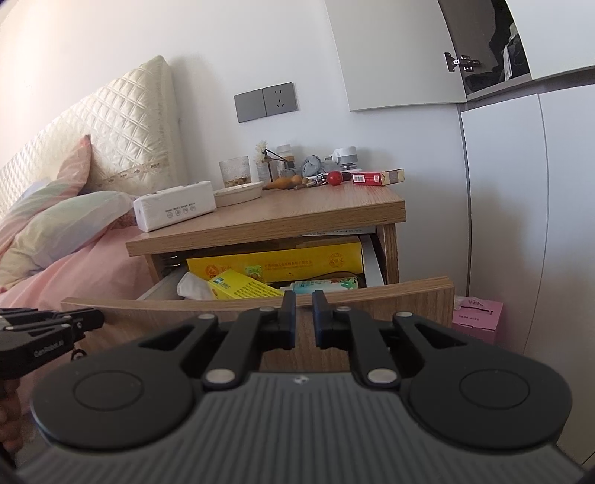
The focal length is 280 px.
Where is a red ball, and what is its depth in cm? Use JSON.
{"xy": [335, 177], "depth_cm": 52.2}
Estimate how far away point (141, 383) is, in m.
0.048
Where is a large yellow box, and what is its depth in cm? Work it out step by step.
Location: (274, 263)
Opposite edges: (273, 251), (277, 282)
Apparent size = √((277 − 273)² + (282 − 251)²) = 31 px
Actual size ≈ 4.3 cm
Distance from the camera = focal length × actual size / apparent size = 280 × 4.3 / 31 = 38.8 cm
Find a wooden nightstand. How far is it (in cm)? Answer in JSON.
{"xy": [283, 219], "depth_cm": 31.4}
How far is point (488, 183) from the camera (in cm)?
57.9
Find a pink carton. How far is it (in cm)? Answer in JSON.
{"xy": [477, 317], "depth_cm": 52.4}
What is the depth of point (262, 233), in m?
0.323
